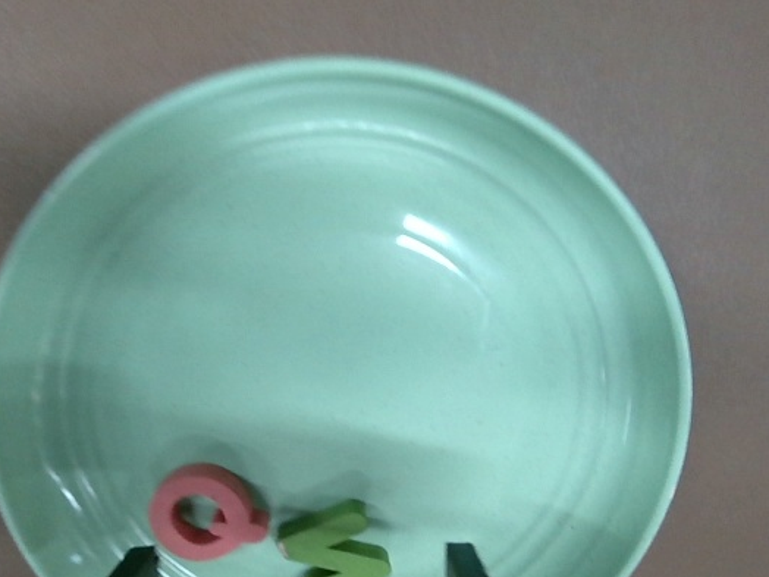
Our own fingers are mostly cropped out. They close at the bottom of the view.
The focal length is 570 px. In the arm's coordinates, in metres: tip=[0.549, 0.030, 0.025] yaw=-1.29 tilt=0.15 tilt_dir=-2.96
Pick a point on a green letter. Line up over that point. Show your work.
Green letter: pixel (336, 551)
Going straight down, the gripper lands at: (306, 519)
Offset right in the picture ≈ 0.009 m
Offset up in the picture ≈ -0.011 m
Picture right, in the arm's axes = (cos(yaw), sin(yaw)) = (cos(-1.29), sin(-1.29)) = (0.277, -0.961)
Picture up, in the arm's axes = (-sin(yaw), cos(yaw)) = (0.961, 0.277)
Move = offset right × picture right + offset up × picture up = 0.009 × (0.277, -0.961) + (-0.011) × (0.961, 0.277) = (-0.008, -0.012) m
Goal = tip + move = (0.549, 0.030) + (-0.008, -0.012) = (0.541, 0.018) m
Length of the move = √((-0.008)² + (-0.012)²) = 0.014 m
Lined up before moving (within 0.02 m)? 0.014 < 0.02, so yes
